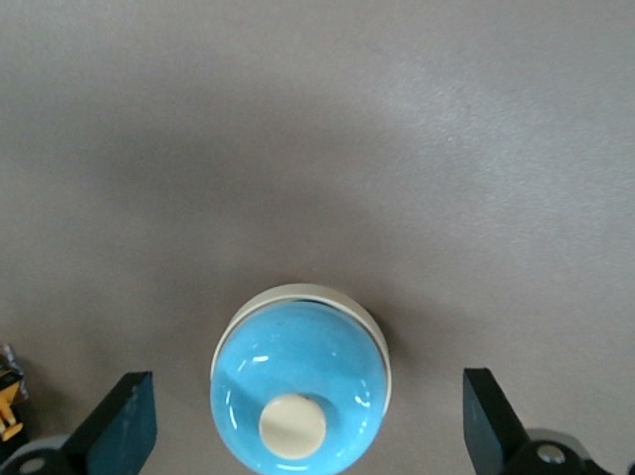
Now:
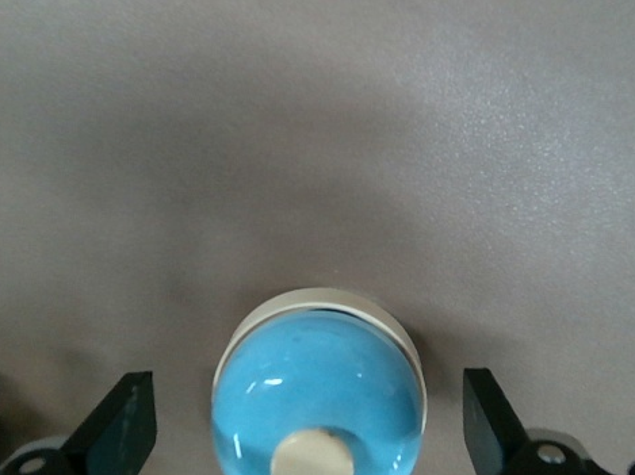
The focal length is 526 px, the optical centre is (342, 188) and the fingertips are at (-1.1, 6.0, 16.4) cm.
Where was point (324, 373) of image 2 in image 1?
[303, 351]
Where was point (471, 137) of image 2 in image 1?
[426, 156]
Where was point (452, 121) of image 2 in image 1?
[410, 143]
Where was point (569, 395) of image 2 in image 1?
[512, 372]
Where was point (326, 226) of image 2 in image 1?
[306, 231]
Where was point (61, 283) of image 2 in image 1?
[82, 282]
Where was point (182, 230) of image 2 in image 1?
[184, 236]
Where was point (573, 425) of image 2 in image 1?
[517, 398]
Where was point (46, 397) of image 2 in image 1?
[69, 381]
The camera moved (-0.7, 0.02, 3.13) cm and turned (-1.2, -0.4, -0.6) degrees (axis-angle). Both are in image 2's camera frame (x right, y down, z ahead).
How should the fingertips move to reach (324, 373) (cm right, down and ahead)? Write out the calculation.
Match in image 1: (303, 351)
Lens distortion: small
With the camera's turn undone = (303, 351) rotated by (1.2, 0.4, 0.6) degrees = (305, 339)
Shift in y = 339 - 373 = -34 px
Pixels from centre = 339 - 188 = 151 px
Depth = (focal length * move down - pixels from centre * move ahead) / shift = (526 * 0.02 - 151 * 3.13) / (-34) = (10.52 - 472.63) / (-34) = -462.11 / (-34) = 13.6 cm
Right of the camera = (x - centre x) * depth / focal length = (324 - 342) * 13.6 / 526 = -0.5 cm
Down from the camera = (y - centre y) * depth / focal length = (373 - 188) * 13.6 / 526 = 4.8 cm
Offset = (right, down, depth) - fingertips = (-0.5, 4.8, 13.6) - (-1.1, 6.0, 16.4) = (0.6, -1.2, -2.8) cm
Would closing now pinch that exact spot? maybe
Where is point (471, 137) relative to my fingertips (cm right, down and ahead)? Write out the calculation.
Match in image 1: (426, 156)
Lens distortion: small
With the camera's turn undone = (426, 156) rotated by (1.2, 0.4, 0.6) degrees = (430, 146)
Shift in x = 430 - 471 = -41 px
Pixels from centre = 430 - 342 = 88 px
Depth = (focal length * move right - pixels from centre * move ahead) / shift = (526 * (-0.7) - 88 * 3.13) / (-41) = (-368.2 - 275.44) / (-41) = -643.64 / (-41) = 15.7 cm
Right of the camera = (x - centre x) * depth / focal length = (471 - 342) * 15.7 / 526 = 3.9 cm
Down from the camera = (y - centre y) * depth / focal length = (137 - 188) * 15.7 / 526 = -1.5 cm
Offset = (right, down, depth) - fingertips = (3.9, -1.5, 15.7) - (-1.1, 6.0, 16.4) = (5.0, -7.5, -0.7) cm
Would closing now pinch that exact spot? no
